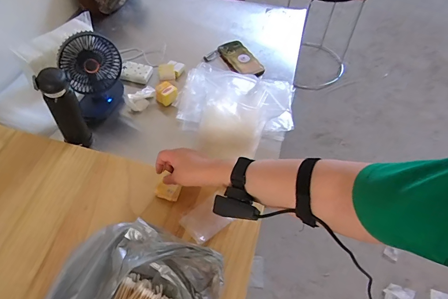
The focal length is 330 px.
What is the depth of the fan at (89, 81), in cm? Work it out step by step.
Edges: (74, 34), (113, 112)
True size across the view: about 22.5 cm
Apparent size = sqrt((113 - 74)^2 + (112 - 34)^2) = 87 px
Distance = focal length * true size / apparent size = 330 * 22.5 / 87 = 85.3 cm
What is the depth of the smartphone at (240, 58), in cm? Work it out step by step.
Edges: (226, 42), (259, 77)
True size across the view: about 14.6 cm
Apparent size = sqrt((259 - 226)^2 + (77 - 42)^2) = 48 px
Distance = focal length * true size / apparent size = 330 * 14.6 / 48 = 100.4 cm
